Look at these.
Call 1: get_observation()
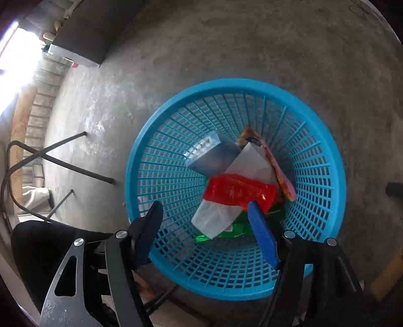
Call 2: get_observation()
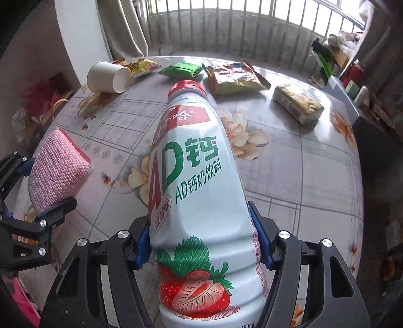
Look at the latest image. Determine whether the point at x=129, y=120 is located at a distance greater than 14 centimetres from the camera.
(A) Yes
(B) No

A

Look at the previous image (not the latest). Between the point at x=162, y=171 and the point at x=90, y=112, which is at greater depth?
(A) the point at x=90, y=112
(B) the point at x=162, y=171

A

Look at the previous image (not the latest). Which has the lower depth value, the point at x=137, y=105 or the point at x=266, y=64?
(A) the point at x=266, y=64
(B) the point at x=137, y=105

A

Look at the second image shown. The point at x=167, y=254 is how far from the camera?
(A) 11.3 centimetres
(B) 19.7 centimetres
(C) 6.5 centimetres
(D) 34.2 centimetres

C

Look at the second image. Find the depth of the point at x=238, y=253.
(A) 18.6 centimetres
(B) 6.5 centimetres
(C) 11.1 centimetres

B

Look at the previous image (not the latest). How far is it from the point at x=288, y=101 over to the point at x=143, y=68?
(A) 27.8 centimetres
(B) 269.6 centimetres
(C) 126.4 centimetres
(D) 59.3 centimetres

D

